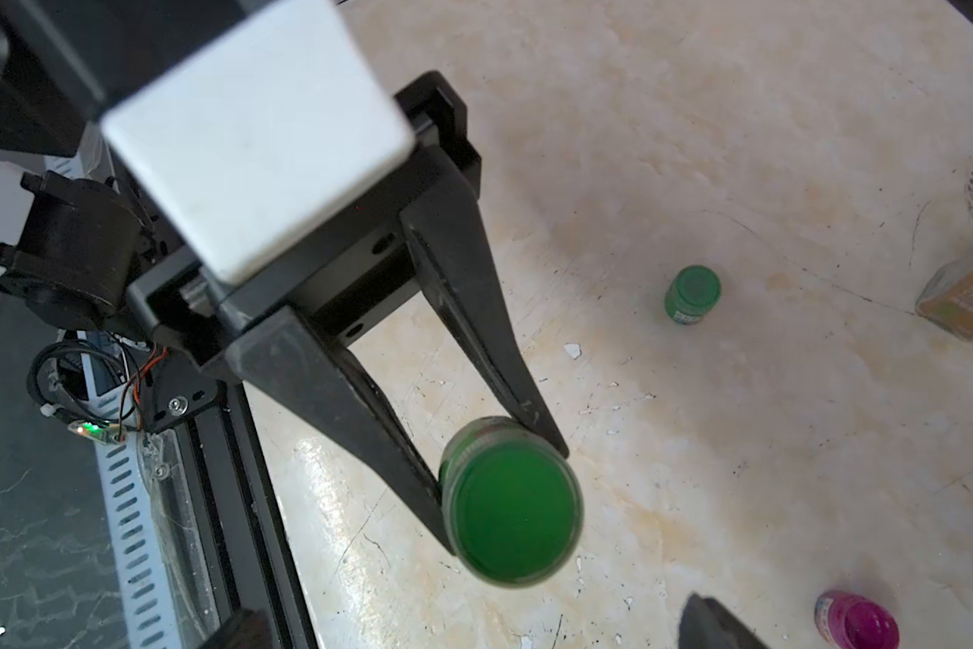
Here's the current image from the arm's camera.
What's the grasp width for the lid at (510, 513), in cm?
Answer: I'd say 3.2cm.
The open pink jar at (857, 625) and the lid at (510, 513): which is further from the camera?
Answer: The open pink jar is farther.
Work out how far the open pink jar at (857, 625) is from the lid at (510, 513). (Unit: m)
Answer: Close to 0.320m.
